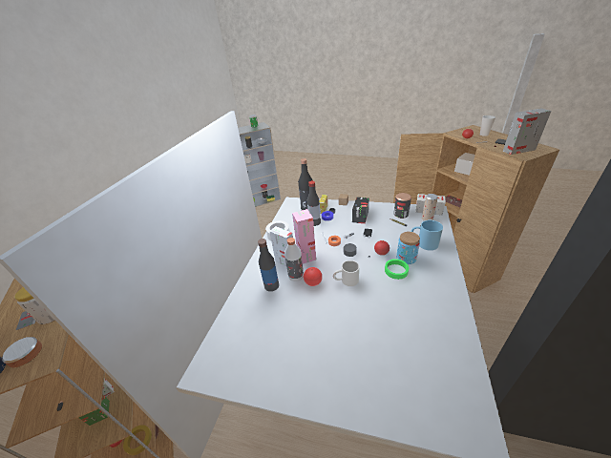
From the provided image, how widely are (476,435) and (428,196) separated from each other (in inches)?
37.00

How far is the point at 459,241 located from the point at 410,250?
117.2cm

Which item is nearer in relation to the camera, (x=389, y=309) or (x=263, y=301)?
(x=389, y=309)

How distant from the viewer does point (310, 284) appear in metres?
1.111

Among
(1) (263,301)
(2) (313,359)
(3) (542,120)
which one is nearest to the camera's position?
(2) (313,359)

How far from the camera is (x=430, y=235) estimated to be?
1.206 m

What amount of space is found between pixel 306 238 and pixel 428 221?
54.2 centimetres

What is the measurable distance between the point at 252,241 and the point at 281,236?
748 mm

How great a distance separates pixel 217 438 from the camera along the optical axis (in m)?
1.514

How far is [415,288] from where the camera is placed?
1.089 m

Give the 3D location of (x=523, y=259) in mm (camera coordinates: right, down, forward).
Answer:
(1788, 246, 2365)

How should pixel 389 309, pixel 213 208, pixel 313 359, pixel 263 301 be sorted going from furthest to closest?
pixel 213 208
pixel 263 301
pixel 389 309
pixel 313 359

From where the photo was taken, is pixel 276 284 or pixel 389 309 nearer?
pixel 389 309

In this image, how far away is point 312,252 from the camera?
122.8 cm

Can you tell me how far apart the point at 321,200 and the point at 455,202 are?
118.3cm

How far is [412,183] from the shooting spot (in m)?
2.184

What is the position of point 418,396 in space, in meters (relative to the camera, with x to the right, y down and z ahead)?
(0.309, 0.457, 0.788)

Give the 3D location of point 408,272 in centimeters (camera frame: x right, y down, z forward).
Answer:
(40.6, 17.2, 114.1)

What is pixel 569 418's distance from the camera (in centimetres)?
123.3

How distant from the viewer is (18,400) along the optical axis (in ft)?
5.784

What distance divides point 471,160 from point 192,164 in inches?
68.74

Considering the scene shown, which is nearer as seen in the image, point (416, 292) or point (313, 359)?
point (313, 359)

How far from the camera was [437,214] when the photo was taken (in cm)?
145.5
